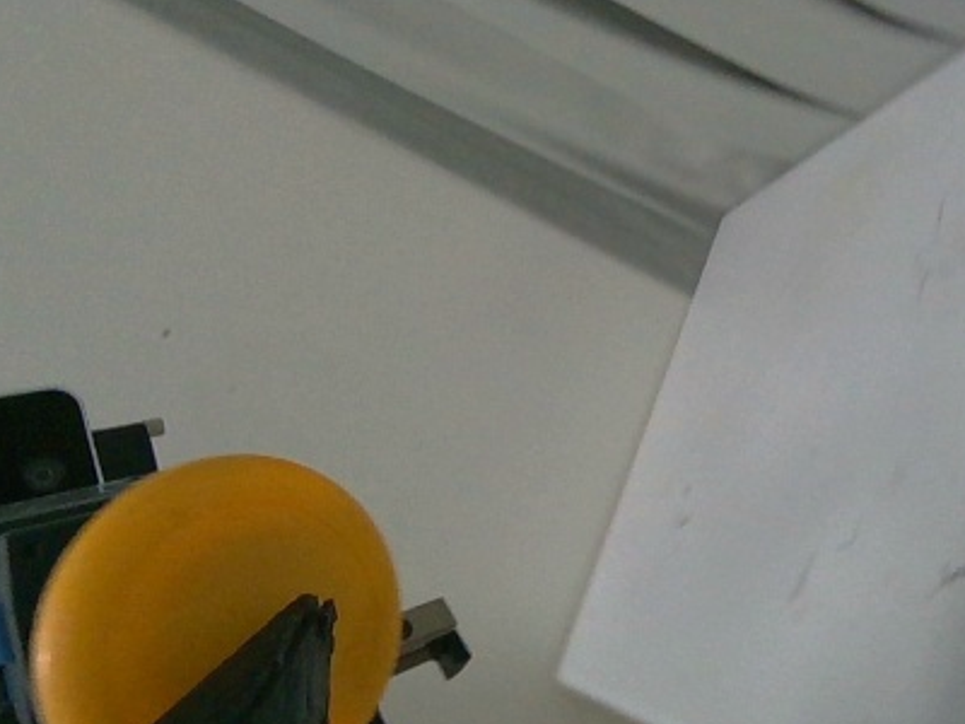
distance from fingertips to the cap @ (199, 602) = 5.3 cm
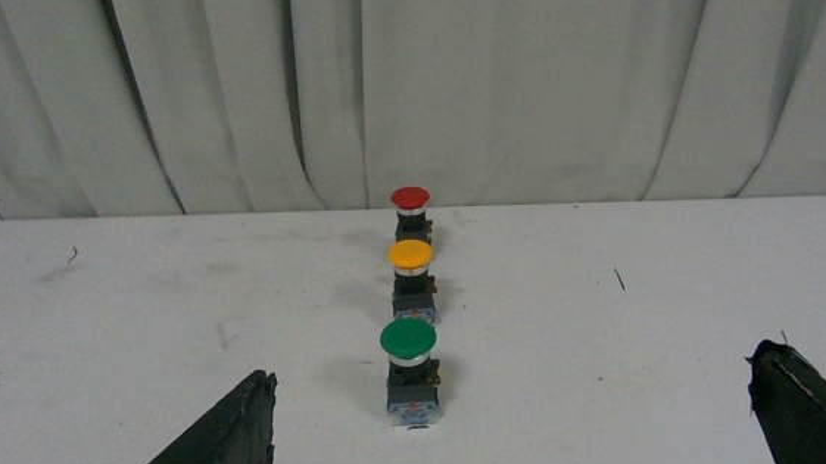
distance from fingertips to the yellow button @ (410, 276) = 38.4 cm
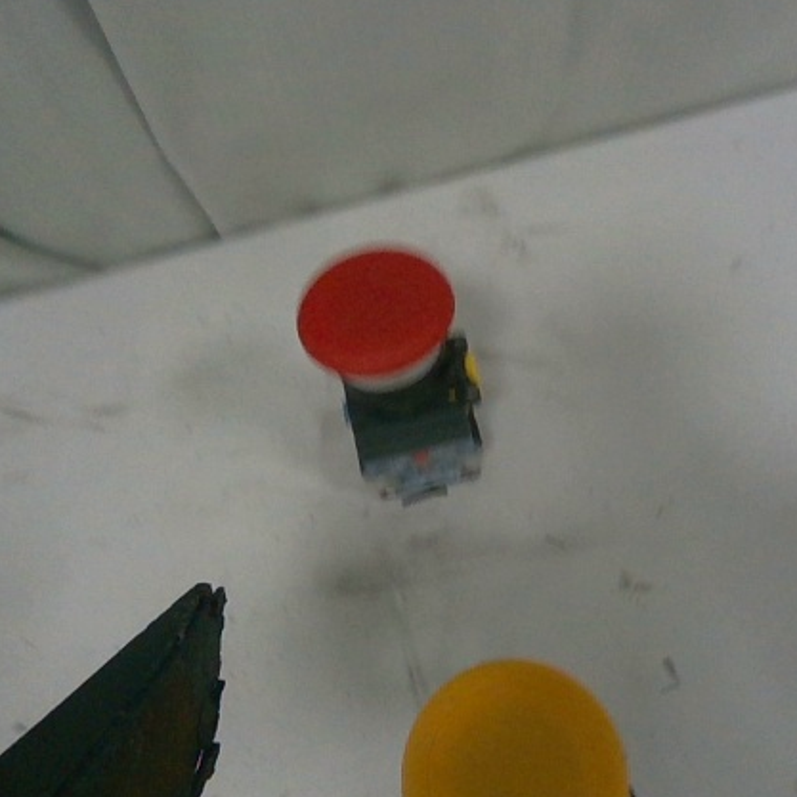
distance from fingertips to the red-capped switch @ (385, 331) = 8.9 cm
